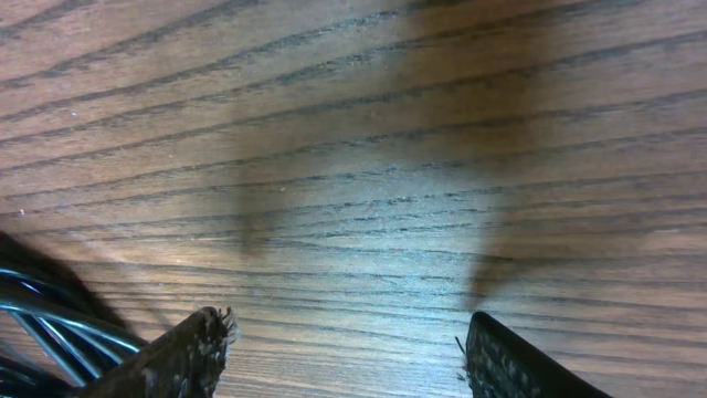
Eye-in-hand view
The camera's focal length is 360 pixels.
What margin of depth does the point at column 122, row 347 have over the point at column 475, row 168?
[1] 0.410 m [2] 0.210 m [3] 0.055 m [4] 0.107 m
[3] 0.055 m
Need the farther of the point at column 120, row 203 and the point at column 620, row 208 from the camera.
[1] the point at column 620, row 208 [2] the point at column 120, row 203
[2] the point at column 120, row 203
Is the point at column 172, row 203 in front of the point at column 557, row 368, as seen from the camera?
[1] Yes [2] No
[2] No
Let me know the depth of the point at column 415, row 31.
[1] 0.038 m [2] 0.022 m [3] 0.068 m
[3] 0.068 m
